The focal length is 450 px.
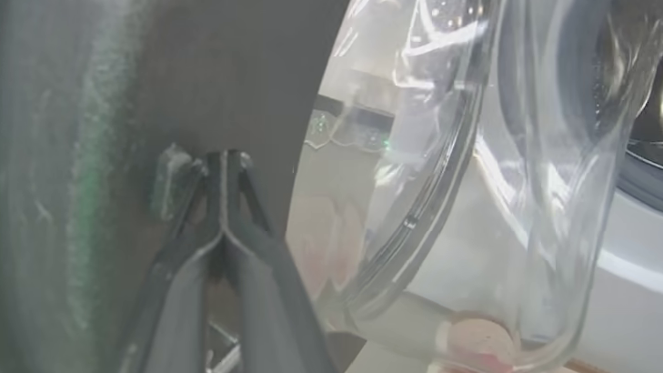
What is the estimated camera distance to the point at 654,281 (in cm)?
55.5

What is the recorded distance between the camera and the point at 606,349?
24.17 inches

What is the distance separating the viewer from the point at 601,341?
2.003ft

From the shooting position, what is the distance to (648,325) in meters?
0.577

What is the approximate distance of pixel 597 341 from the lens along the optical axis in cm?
61.4
